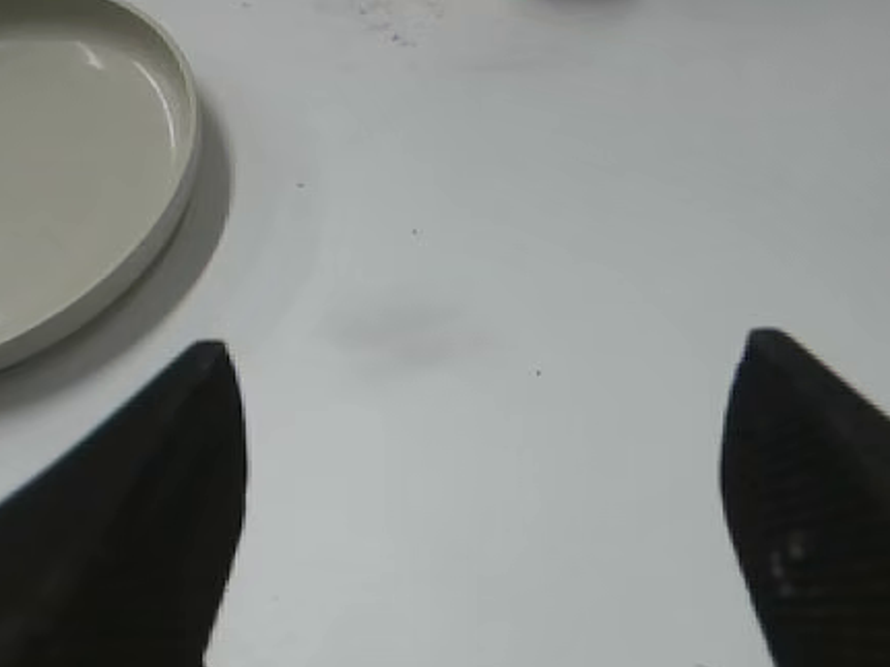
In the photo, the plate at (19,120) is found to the left of the gripper.
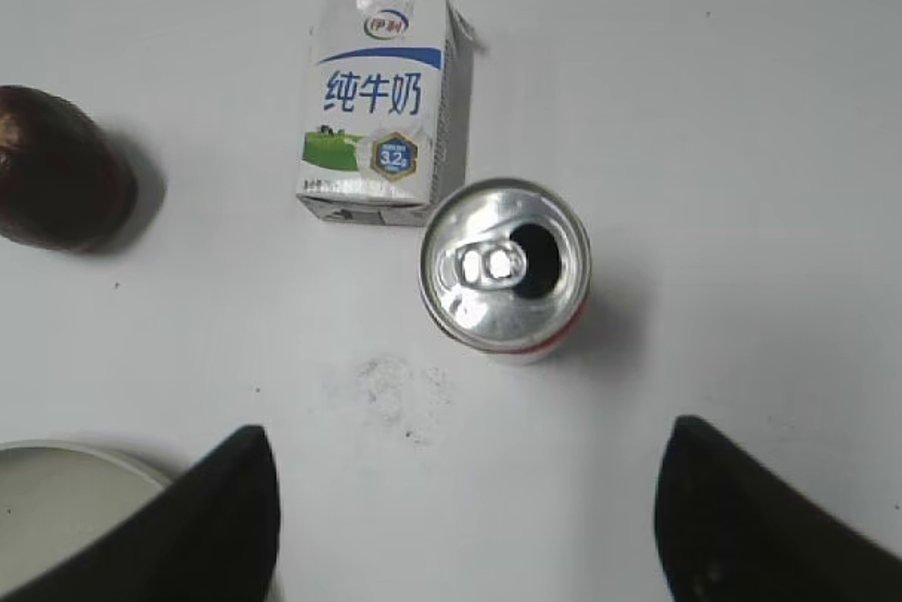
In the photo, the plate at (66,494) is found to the left of the gripper.
